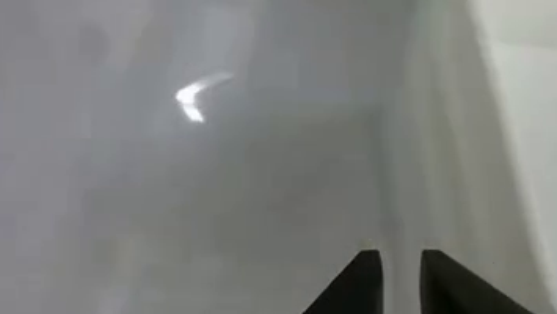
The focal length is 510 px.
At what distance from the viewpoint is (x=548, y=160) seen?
0.240 meters

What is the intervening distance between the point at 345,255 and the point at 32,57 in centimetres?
16.8

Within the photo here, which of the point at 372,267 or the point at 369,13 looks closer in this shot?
the point at 372,267

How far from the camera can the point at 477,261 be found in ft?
0.684

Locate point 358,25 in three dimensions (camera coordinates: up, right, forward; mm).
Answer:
(77, 48, 302)

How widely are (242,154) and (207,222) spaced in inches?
1.48

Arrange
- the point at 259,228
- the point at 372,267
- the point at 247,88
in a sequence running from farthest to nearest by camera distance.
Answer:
1. the point at 247,88
2. the point at 259,228
3. the point at 372,267

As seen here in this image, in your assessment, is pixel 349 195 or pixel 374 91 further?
pixel 374 91

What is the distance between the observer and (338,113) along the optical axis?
26.4 centimetres

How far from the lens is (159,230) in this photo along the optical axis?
218 millimetres

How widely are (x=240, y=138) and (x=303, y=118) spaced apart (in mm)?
34

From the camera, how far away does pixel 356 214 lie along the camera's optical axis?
0.234m

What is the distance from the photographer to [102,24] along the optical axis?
273mm

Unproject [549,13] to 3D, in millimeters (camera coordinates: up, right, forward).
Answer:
(78, 146, 261)

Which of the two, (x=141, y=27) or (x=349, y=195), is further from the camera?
(x=141, y=27)

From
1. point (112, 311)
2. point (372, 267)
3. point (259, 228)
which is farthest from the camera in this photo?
point (259, 228)

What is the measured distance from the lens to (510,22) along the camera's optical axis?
10.46 inches

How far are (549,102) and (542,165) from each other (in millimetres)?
42

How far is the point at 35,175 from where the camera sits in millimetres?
224

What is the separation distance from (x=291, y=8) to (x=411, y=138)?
10.4 cm

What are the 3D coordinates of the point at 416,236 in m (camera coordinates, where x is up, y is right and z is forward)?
(-0.036, 0.064, 0.228)

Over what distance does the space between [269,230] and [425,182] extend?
0.080 metres

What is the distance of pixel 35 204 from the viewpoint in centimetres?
21.7
